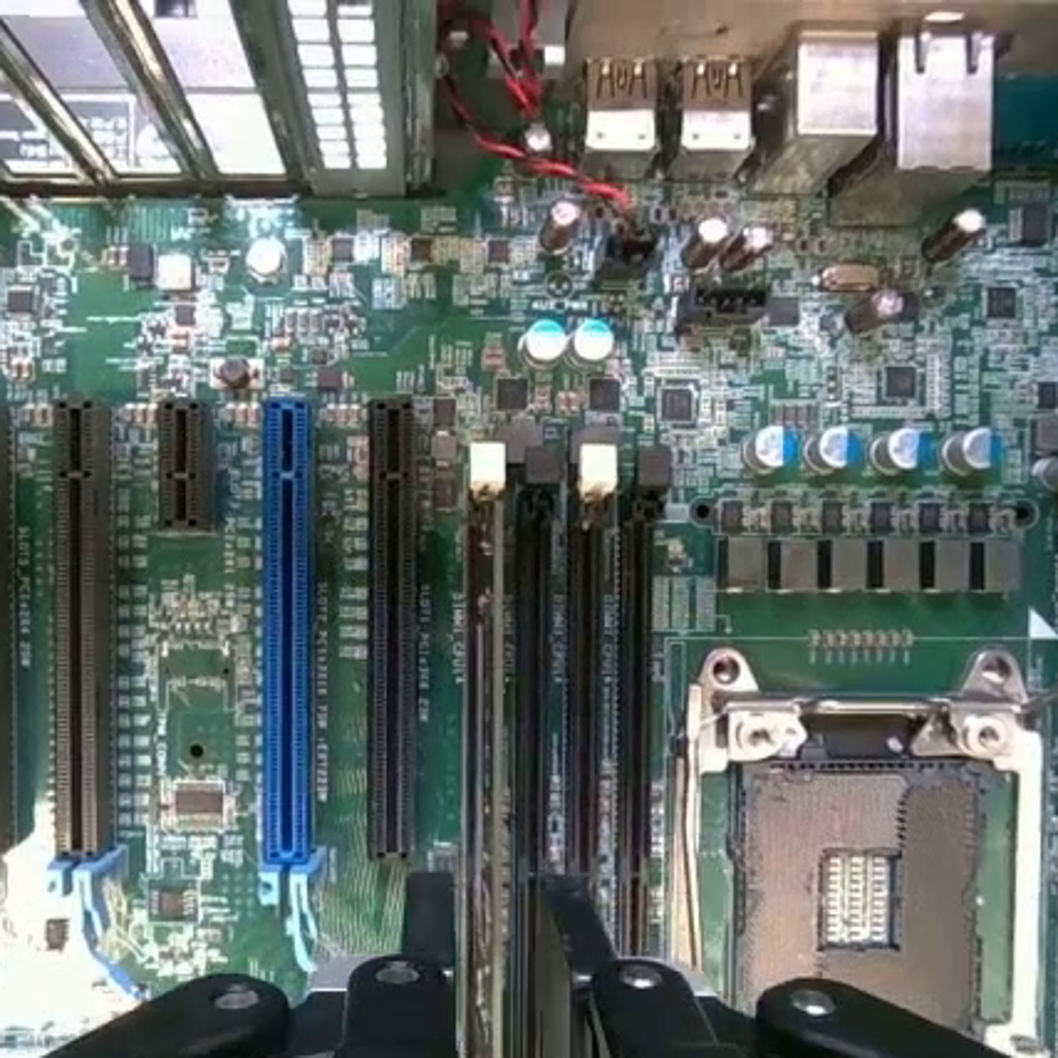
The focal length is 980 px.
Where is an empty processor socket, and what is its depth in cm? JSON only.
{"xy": [858, 880], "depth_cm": 19.8}
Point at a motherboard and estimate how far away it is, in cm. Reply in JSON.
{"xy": [231, 744], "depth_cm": 19.9}
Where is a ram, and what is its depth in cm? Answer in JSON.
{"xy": [496, 744], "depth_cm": 19.7}
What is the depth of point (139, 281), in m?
0.197
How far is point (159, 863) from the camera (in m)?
0.199
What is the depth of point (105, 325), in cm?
19.7
